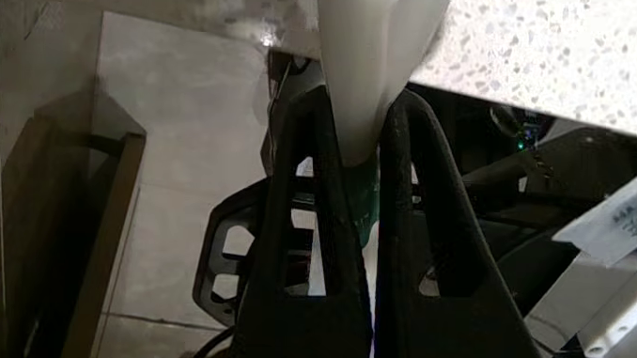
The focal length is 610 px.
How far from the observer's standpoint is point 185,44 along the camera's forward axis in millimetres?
1196

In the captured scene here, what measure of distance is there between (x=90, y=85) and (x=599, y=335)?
3.321 feet

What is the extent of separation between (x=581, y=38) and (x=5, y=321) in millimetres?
854

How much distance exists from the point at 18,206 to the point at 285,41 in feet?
2.293

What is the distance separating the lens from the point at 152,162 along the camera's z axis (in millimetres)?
1408

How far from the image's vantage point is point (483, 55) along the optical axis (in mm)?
211

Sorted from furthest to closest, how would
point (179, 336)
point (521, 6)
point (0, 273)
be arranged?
point (179, 336), point (0, 273), point (521, 6)

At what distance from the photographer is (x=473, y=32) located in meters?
0.203

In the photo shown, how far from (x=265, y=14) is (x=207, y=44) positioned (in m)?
1.046

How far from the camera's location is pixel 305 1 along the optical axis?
0.192 meters

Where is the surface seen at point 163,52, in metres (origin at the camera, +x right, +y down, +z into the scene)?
(-0.312, -0.259, 1.211)

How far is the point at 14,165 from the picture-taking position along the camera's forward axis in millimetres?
720

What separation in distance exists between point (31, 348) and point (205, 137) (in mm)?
547

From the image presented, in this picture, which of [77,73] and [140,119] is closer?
[77,73]

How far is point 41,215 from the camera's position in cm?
95.4

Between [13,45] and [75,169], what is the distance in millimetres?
624

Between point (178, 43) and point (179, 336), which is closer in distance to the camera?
point (178, 43)

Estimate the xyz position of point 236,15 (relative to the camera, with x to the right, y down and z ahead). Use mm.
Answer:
(-27, -53, 194)

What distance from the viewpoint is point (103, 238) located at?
3.659 feet

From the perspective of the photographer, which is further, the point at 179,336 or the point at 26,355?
the point at 179,336

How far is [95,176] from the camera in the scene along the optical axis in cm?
133.8

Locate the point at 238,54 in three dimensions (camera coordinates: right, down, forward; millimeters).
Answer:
(-161, -254, 1214)

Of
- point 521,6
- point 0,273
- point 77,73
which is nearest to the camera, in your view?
point 521,6
